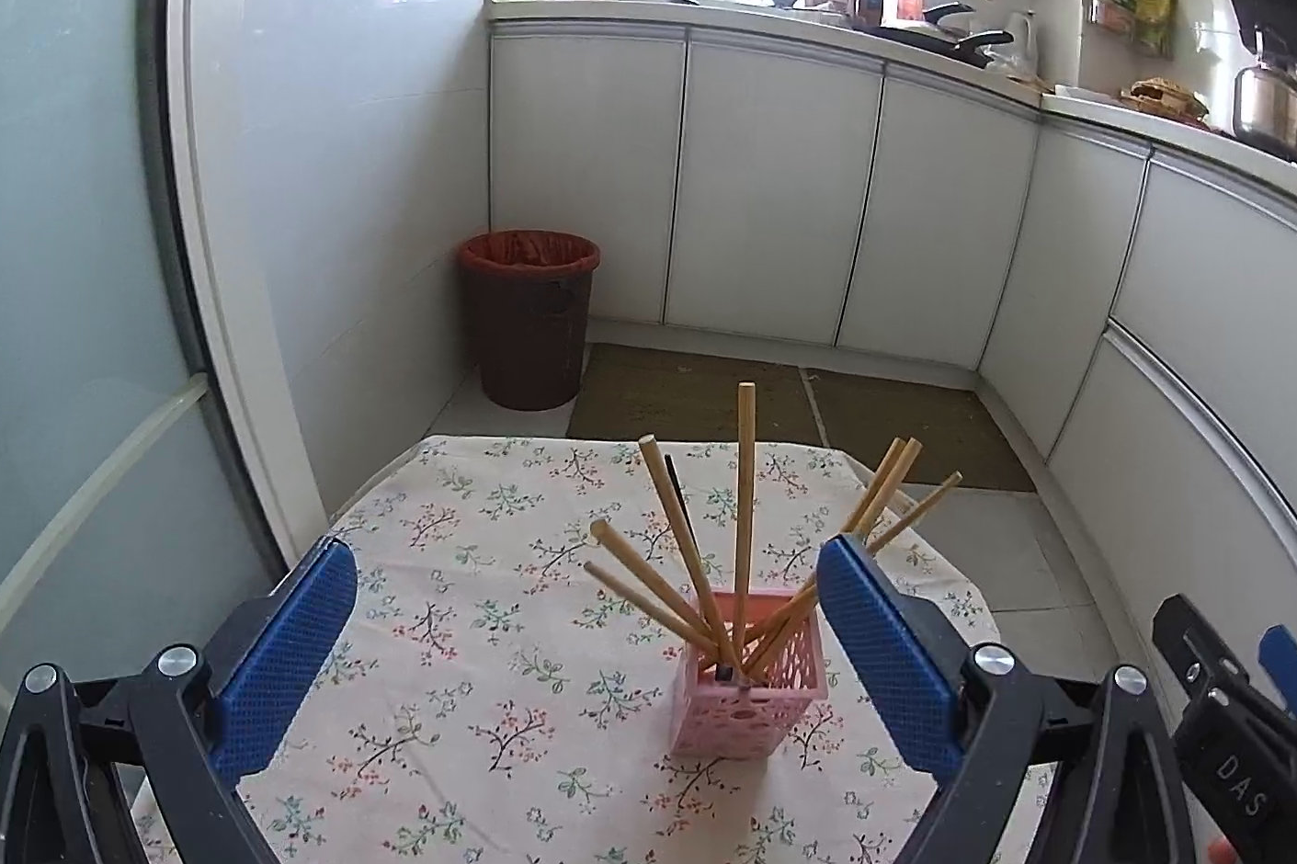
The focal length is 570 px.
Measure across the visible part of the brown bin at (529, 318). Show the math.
Actual span ≈ 37.2 cm
Edge pixels: (528, 230), (528, 412)
Apparent span = 412 − 230 = 182 px
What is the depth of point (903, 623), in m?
0.08
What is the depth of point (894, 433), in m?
1.08
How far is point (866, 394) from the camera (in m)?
1.20
